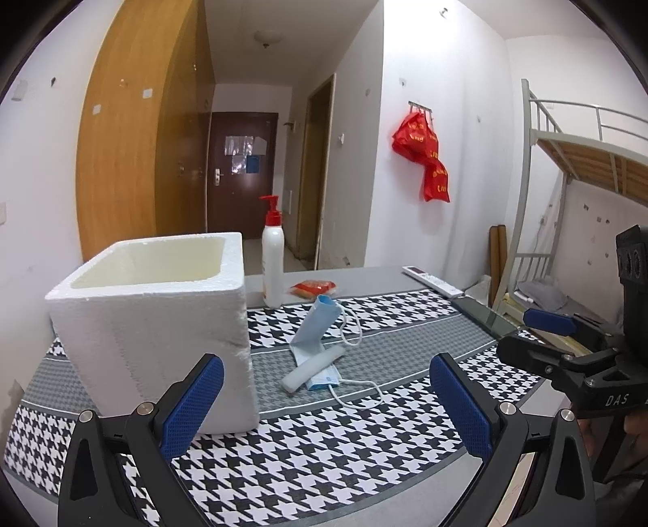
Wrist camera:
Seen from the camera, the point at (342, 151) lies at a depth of 68.5 in.
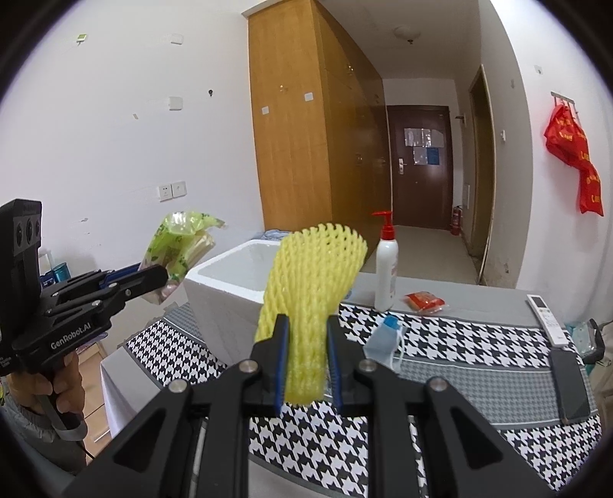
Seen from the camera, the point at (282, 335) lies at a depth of 3.9 in.
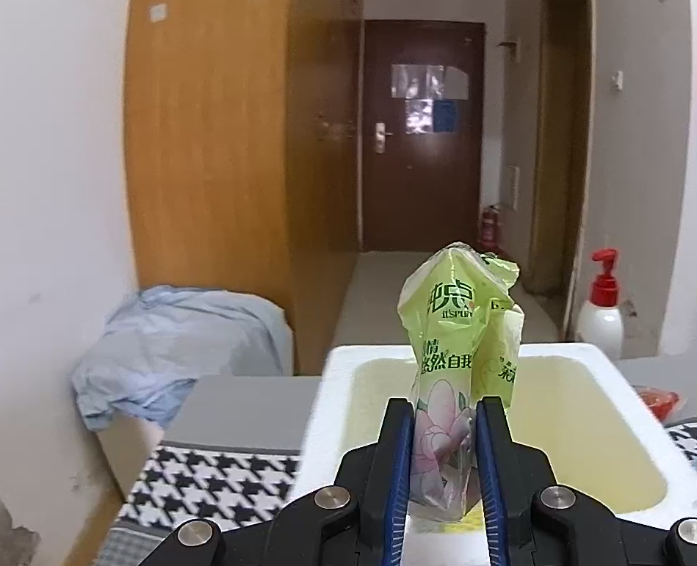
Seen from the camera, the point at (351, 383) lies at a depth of 10.1 in.
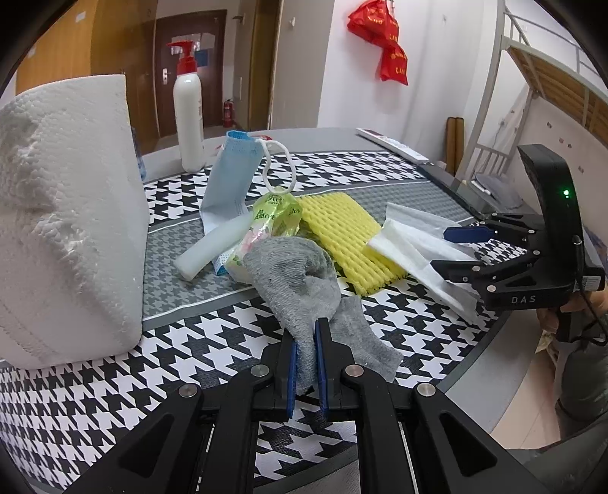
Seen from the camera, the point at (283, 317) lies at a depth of 4.4 in.
